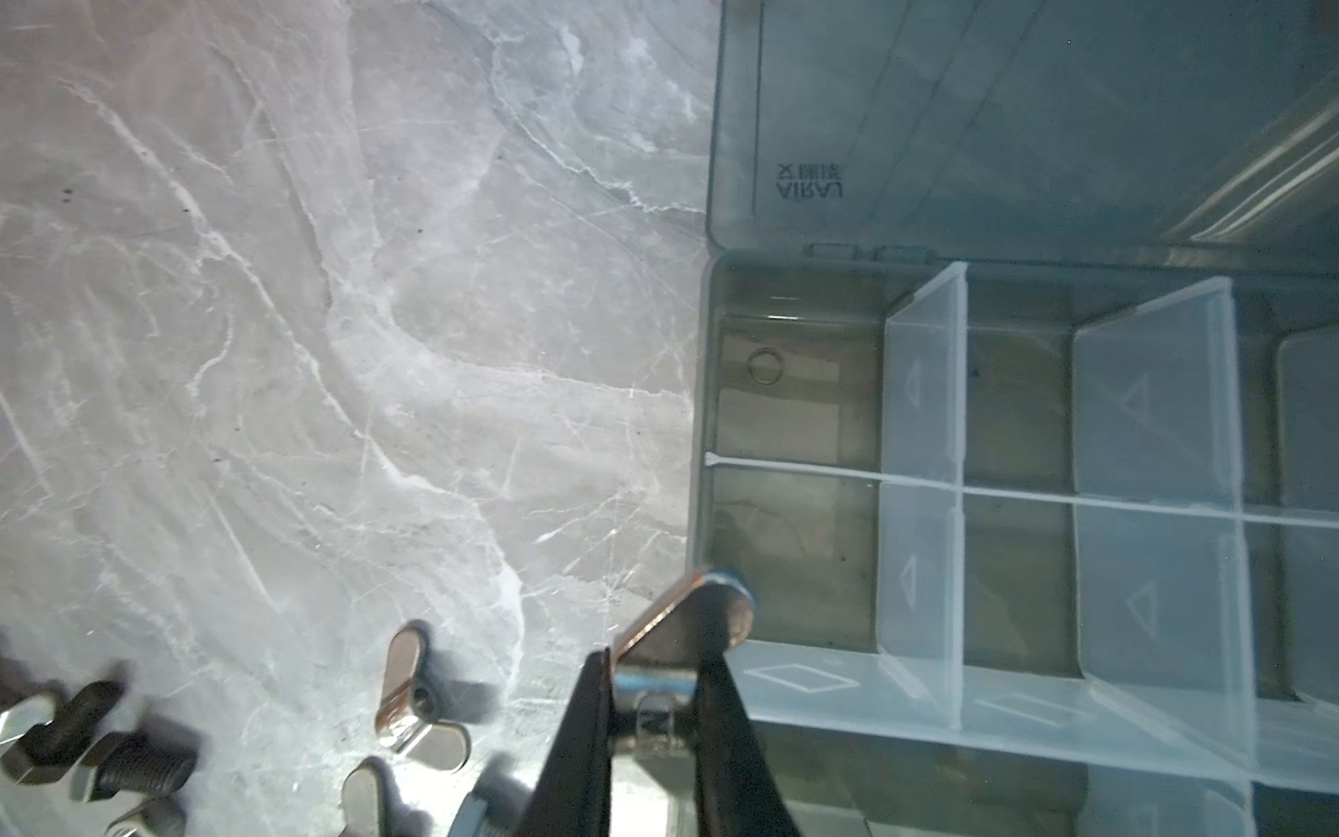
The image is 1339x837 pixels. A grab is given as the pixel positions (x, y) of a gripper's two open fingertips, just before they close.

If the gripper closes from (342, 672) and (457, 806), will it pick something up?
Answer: No

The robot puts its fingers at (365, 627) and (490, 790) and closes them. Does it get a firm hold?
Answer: Yes

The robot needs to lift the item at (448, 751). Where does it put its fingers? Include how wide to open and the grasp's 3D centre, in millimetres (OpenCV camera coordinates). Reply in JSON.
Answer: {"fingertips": [[374, 744], [455, 676]], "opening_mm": 43, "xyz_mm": [-100, 118, 195]}

